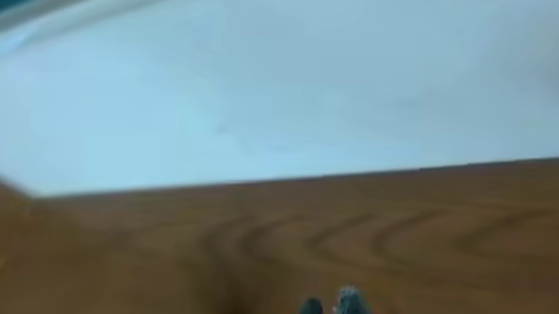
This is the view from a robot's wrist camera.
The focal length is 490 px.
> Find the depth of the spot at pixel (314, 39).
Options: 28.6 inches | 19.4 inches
19.4 inches
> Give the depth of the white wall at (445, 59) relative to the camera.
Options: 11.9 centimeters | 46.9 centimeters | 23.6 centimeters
46.9 centimeters
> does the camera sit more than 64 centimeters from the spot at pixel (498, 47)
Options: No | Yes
No
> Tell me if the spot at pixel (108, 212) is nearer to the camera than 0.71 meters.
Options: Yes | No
No
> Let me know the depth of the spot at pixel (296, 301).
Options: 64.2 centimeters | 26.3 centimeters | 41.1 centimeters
64.2 centimeters
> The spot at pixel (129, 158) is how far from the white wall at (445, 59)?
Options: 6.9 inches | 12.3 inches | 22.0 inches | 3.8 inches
22.0 inches
